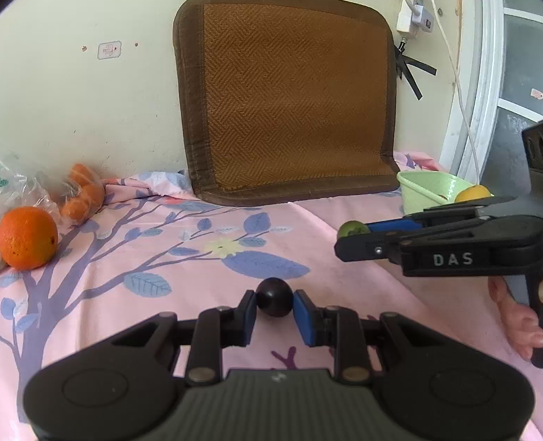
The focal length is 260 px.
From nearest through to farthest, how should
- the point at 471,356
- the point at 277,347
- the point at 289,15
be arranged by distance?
1. the point at 471,356
2. the point at 277,347
3. the point at 289,15

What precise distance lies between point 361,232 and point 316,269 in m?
0.05

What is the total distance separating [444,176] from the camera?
366mm

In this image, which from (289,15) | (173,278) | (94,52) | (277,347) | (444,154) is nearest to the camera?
(277,347)

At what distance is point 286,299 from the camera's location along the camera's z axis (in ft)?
0.47

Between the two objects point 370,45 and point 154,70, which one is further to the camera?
point 370,45

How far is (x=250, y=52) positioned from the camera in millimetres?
311

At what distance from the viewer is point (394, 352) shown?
0.07 meters

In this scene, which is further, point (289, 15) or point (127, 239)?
point (289, 15)

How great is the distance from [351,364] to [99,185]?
36.3 centimetres

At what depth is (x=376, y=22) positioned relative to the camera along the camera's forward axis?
0.33 m

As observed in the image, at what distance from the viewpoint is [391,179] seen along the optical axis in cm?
43.3

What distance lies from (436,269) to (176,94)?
1.172ft

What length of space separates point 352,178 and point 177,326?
0.38 meters

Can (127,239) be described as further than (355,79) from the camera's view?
No

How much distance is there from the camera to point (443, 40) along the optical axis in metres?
0.41

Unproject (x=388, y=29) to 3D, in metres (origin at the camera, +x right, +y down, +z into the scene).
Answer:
(0.212, -0.359, 0.349)

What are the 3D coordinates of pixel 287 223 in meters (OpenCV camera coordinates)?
(0.018, 0.004, 0.280)

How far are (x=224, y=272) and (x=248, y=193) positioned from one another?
0.506ft

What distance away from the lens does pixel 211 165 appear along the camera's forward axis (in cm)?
37.1

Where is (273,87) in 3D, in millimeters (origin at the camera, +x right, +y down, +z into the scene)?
(3, -196, 348)

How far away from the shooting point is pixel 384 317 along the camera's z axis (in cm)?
8.9
